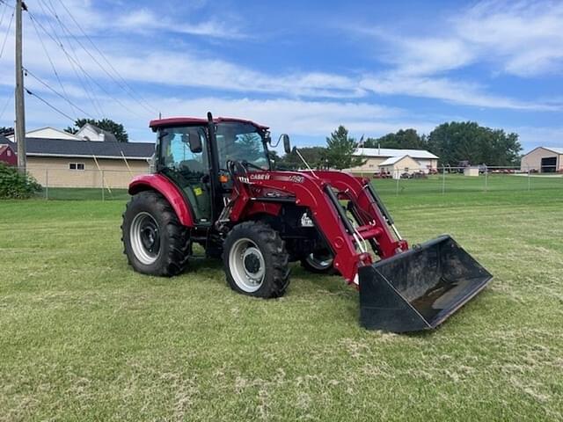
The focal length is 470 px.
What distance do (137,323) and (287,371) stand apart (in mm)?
1705

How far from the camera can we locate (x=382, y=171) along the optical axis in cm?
5538

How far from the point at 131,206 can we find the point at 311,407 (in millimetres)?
4458

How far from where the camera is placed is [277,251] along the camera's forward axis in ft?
16.3

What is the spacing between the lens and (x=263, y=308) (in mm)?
4848

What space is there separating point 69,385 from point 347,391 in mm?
1879

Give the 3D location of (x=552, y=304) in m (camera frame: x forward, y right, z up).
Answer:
(4.86, 2.77, -0.96)

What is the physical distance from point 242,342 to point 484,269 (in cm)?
297

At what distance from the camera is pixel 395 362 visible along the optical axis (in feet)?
11.6

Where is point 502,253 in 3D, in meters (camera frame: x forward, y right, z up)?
(7.54, 3.52, -0.68)

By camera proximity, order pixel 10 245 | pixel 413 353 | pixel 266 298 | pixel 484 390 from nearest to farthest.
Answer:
pixel 484 390 → pixel 413 353 → pixel 266 298 → pixel 10 245

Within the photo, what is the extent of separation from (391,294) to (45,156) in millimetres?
30887

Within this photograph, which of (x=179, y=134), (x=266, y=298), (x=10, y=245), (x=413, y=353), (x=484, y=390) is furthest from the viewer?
(x=10, y=245)

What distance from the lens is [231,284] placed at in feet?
17.9

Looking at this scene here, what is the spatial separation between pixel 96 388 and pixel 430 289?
11.2 feet

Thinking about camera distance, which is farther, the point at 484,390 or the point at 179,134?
the point at 179,134

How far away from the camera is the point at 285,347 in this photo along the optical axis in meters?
3.83

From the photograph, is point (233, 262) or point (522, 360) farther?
point (233, 262)

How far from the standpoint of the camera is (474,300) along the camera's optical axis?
16.4ft

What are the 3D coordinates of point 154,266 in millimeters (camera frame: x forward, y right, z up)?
(6238, -1672, -735)

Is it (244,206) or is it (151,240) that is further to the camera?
(151,240)

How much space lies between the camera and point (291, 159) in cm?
693

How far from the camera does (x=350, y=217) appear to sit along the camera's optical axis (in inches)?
232
